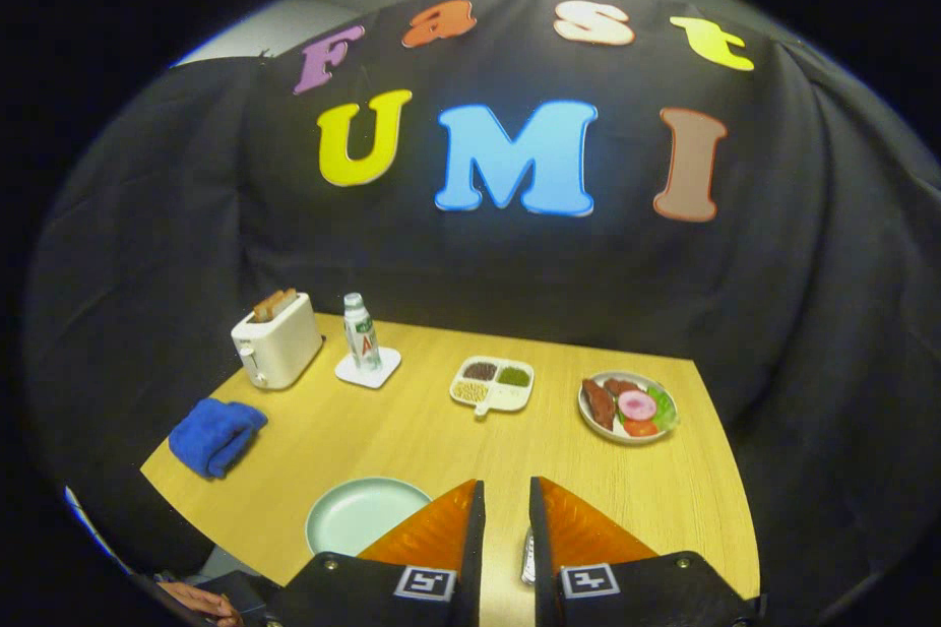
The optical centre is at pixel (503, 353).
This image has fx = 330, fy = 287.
Query: Provide the 3D position vector of the bottle in the camera's frame, axes x right, y down, z forward, in mm.
Result: (-295, -52, 648)
